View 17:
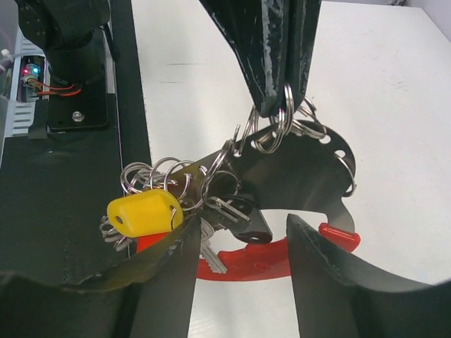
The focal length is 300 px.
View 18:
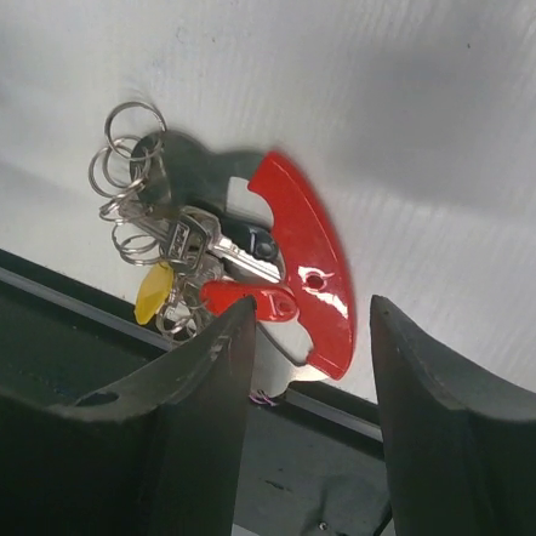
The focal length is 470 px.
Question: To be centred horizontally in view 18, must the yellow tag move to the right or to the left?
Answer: Right.

